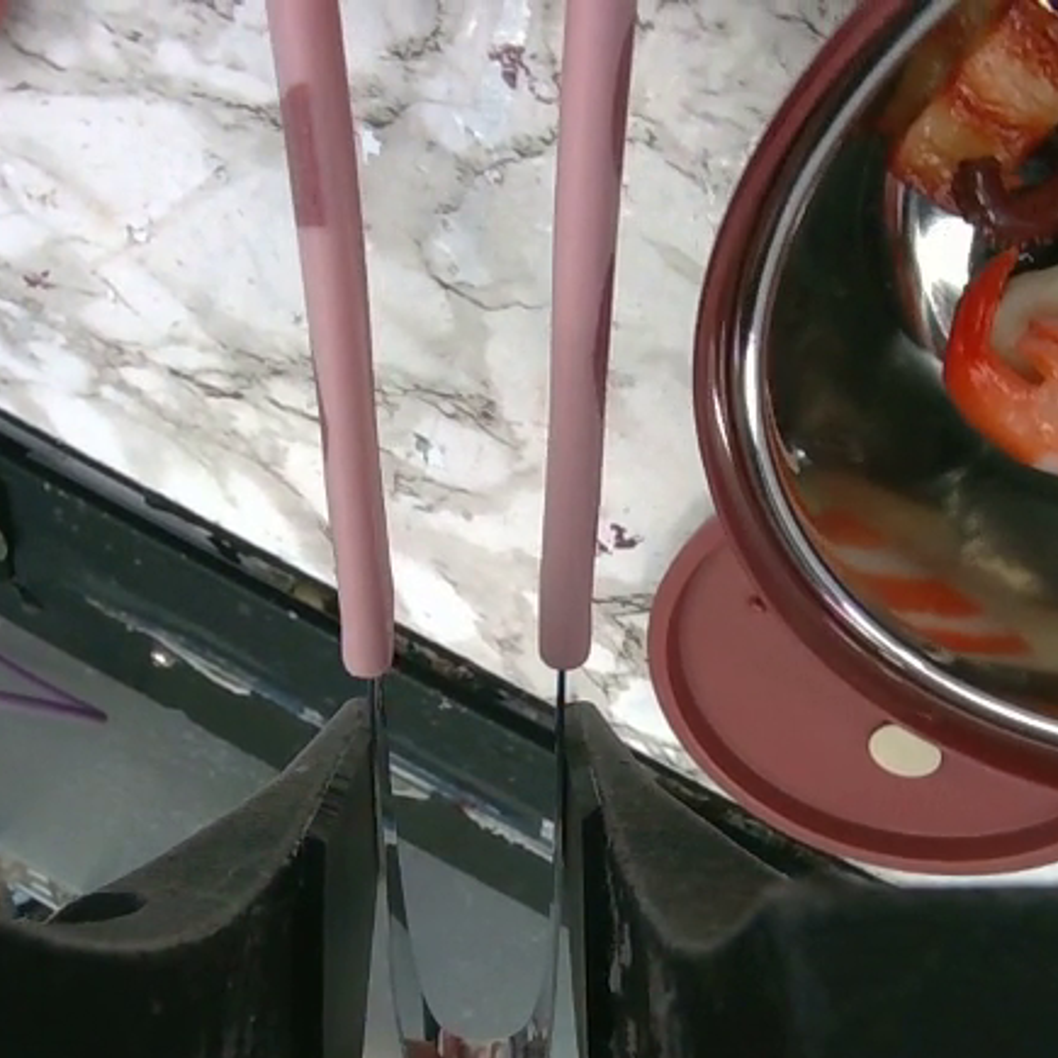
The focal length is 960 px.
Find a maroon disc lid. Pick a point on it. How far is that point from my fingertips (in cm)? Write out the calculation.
Where the fingertips would meet: pixel (483, 715), depth ≈ 14.9 cm
Maroon disc lid: pixel (813, 755), depth ≈ 31.3 cm
Forward = object depth - fingertip depth = 31.3 - 14.9 = 16.4 cm
Right of the fingertips ≈ 10.2 cm
Down from the fingertips ≈ 3.5 cm
Total distance = √(forward² + right² + down²) = √(16.4² + 10.2² + 3.5²) = 19.6 cm
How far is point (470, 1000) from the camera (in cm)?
57.9
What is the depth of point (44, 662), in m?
0.520
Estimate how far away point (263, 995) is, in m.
0.071
